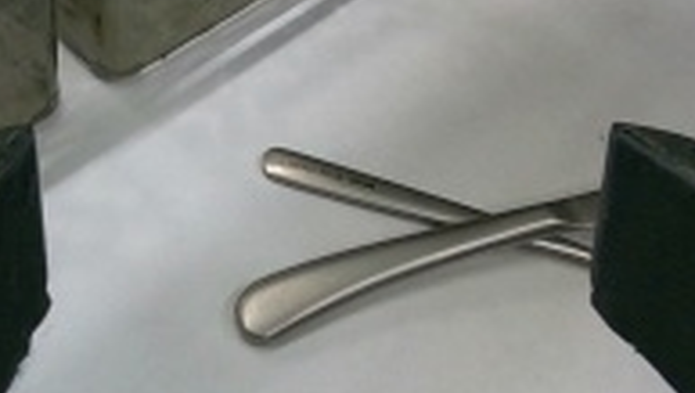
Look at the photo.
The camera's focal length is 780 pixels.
Which has the larger depth value, pixel (347, 99) or pixel (167, 272)?
Pixel (347, 99) is deeper.
Pixel (297, 333) — depth? Measure in centimetres.
23.3 centimeters from the camera.
Could you work out the distance between pixel (642, 167) and pixel (167, 272)? Measure in centimetres.
It comes to 16.9 centimeters.
Along the viewing direction, how far away is pixel (322, 109)? Measure in centimetres.
28.5 centimeters from the camera.
how far away is pixel (156, 124) from the camera in this shot
Measure in centimetres.
Roughly 26.3 centimeters.
is pixel (671, 59) behind pixel (642, 167) depth-wise
(yes/no)
Yes
How far apart, point to point, are pixel (322, 109) and pixel (671, 59)? Measure in centimetres.
About 16.3 centimeters apart.
